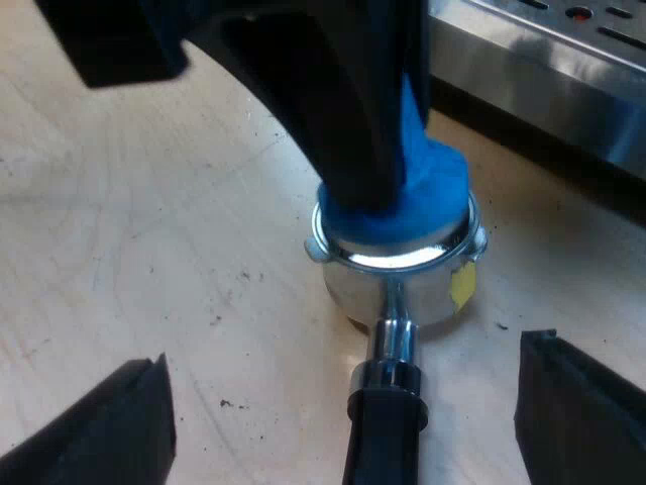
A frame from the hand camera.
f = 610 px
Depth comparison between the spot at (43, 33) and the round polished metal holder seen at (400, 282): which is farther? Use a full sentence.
Comparing the round polished metal holder seen at (400, 282) and the spot at (43, 33), the more distant object is the spot at (43, 33).
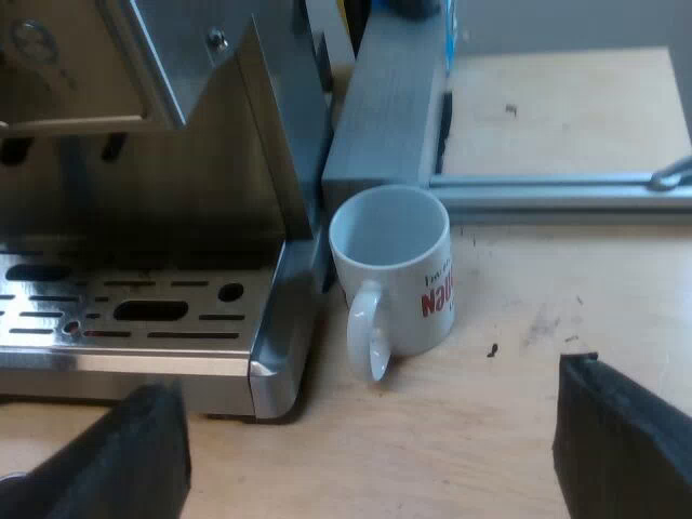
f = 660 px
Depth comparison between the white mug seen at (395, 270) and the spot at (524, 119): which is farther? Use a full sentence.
Comparing the spot at (524, 119) and the white mug seen at (395, 270), the more distant object is the spot at (524, 119).
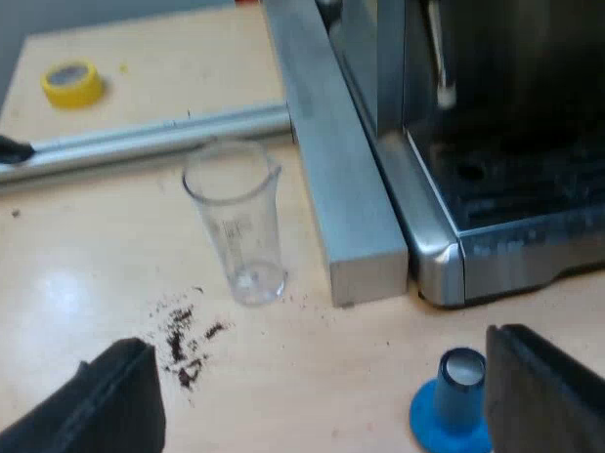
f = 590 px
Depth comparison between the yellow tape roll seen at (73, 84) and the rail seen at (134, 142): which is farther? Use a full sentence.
Comparing the rail seen at (134, 142) and the yellow tape roll seen at (73, 84), the more distant object is the yellow tape roll.
